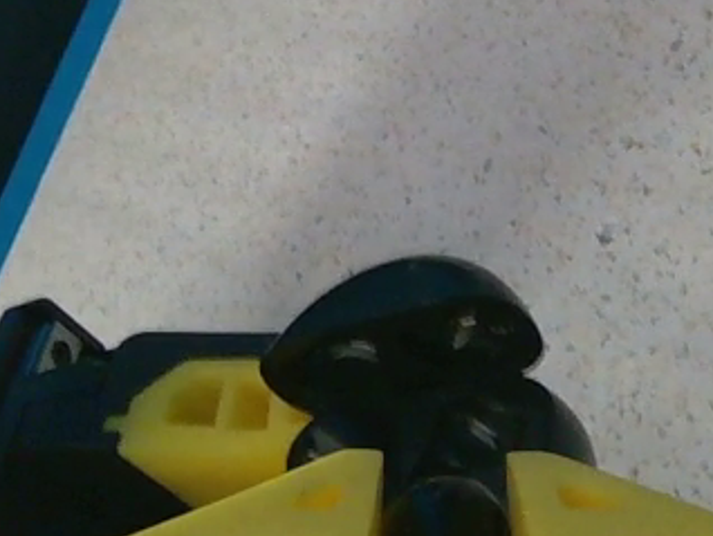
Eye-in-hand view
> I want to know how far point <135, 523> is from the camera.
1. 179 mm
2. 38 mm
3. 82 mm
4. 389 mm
1
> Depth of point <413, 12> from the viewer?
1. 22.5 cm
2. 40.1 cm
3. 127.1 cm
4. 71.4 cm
2
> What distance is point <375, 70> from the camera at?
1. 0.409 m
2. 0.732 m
1
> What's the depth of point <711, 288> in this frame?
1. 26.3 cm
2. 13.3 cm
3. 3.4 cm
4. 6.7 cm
1
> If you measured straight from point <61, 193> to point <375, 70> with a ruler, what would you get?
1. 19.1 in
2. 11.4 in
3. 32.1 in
2
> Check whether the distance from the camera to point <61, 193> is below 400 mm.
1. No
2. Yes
1
